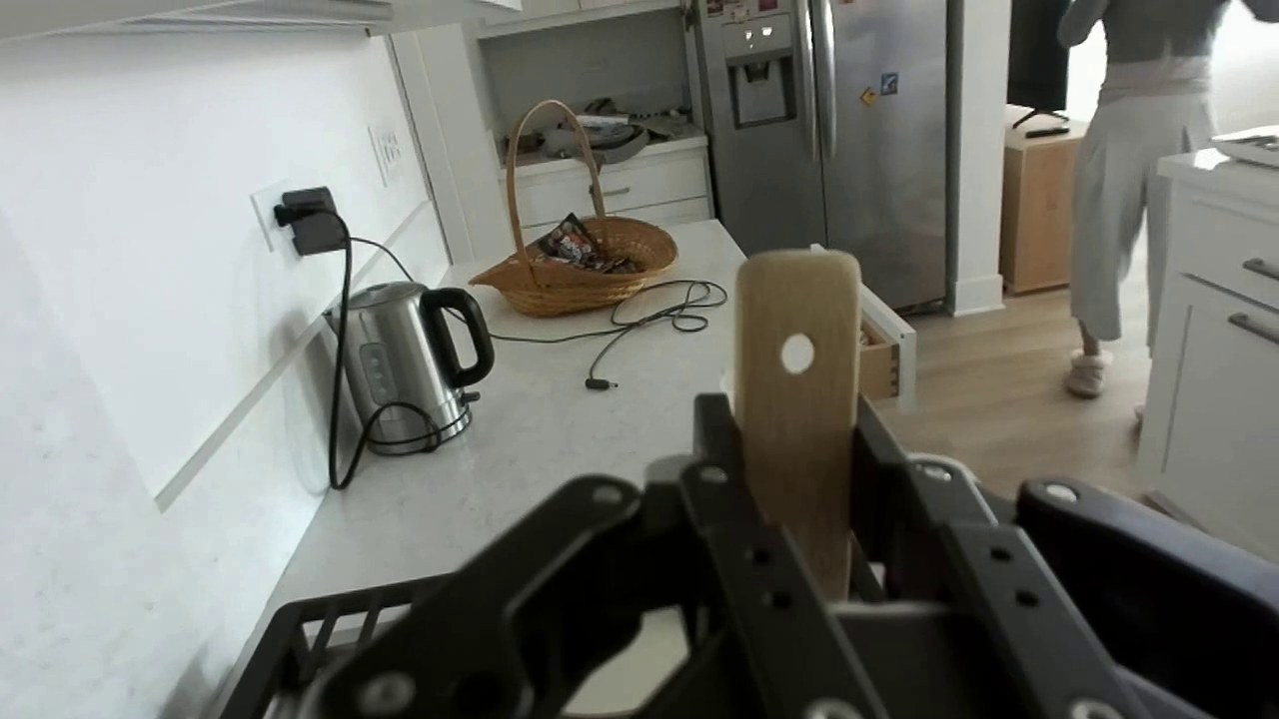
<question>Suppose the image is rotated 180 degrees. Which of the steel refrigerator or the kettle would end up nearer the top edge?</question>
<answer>The kettle</answer>
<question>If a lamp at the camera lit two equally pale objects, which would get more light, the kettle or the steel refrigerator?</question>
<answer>The kettle</answer>
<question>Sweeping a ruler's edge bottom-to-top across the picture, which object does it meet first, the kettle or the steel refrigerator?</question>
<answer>The kettle</answer>
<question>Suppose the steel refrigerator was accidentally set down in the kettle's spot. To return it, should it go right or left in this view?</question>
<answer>Right</answer>
